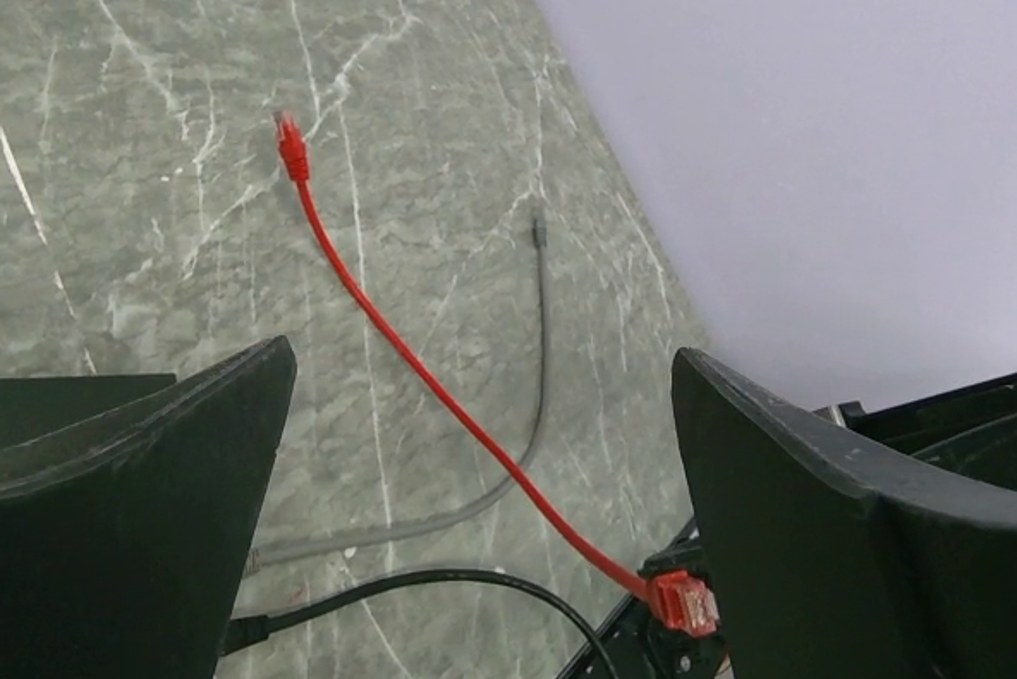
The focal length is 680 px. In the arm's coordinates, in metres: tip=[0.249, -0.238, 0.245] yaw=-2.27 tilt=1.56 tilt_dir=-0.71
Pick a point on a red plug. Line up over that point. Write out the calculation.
Red plug: pixel (292, 146)
Going straight down, the gripper lands at: (122, 563)
Offset right in the picture ~ 0.009 m
Offset up in the picture ~ 0.255 m
Picture right, in the arm's axes = (cos(yaw), sin(yaw)) = (cos(-2.27), sin(-2.27)) = (-0.644, -0.765)
Picture up, in the arm's axes = (-sin(yaw), cos(yaw)) = (0.765, -0.644)
Move = offset right * picture right + offset up * picture up = 0.009 * (-0.644, -0.765) + 0.255 * (0.765, -0.644) = (0.189, -0.171) m
Target = tip + move = (0.249, -0.238) + (0.189, -0.171) = (0.438, -0.409) m
Distance to move = sqrt(0.189**2 + (-0.171)**2) = 0.255 m
Lined up before moving (within 0.02 m)? 0.255 >= 0.02, so no
